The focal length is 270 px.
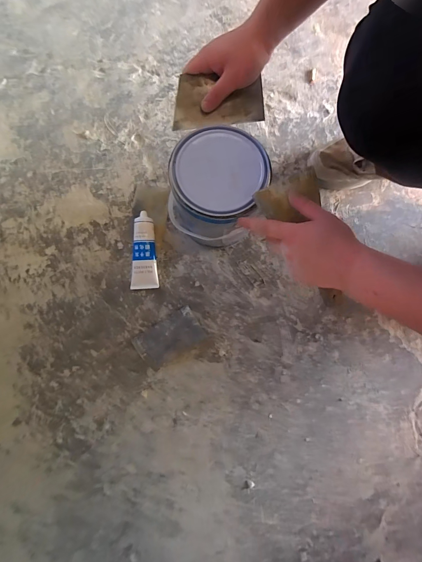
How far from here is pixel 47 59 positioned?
0.600 meters

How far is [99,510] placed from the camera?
1.551 feet

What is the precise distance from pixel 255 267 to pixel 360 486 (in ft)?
1.406

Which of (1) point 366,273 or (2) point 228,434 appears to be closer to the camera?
(1) point 366,273

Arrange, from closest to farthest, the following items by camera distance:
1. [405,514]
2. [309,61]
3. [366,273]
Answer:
1. [366,273]
2. [405,514]
3. [309,61]

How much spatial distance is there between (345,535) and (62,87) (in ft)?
3.382

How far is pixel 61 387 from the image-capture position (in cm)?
50.5

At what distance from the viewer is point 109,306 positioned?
0.528m

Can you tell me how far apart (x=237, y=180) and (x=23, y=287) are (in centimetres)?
45.0

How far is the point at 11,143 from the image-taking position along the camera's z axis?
572 mm

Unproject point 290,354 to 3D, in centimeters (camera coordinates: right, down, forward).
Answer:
(15.0, 13.8, 51.5)

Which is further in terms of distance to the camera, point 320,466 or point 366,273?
point 320,466

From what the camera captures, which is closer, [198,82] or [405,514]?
[198,82]

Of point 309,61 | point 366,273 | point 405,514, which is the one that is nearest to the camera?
point 366,273

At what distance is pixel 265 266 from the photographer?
1.779ft

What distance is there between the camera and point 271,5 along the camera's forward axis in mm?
334

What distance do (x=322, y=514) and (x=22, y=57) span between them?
1092 mm

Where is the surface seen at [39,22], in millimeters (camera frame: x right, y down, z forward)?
(-390, -591, 610)

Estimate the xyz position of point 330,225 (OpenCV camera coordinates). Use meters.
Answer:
(0.150, -0.070, 0.330)

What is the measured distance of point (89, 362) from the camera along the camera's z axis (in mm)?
512

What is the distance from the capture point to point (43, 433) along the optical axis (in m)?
0.492

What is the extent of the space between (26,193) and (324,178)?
61.0 centimetres

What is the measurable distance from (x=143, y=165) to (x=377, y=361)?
61.1 cm
